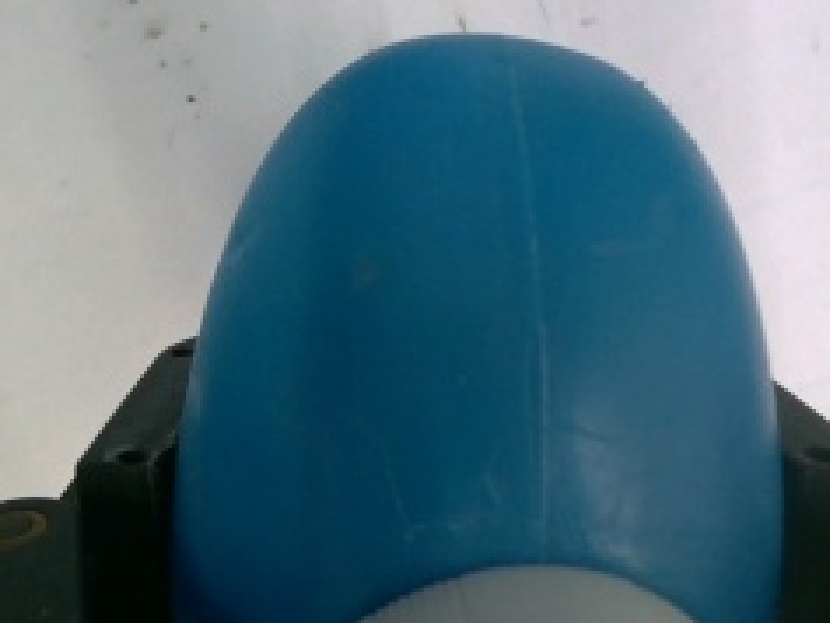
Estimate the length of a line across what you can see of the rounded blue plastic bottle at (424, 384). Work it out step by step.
Real span ≈ 6.2 cm
Opposite edges: (184, 424), (758, 331)
Span in pixels = √((758 − 184)² + (424 − 331)²) = 581 px
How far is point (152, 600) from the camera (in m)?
0.081
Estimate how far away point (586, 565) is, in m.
0.065
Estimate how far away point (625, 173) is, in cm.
7.8
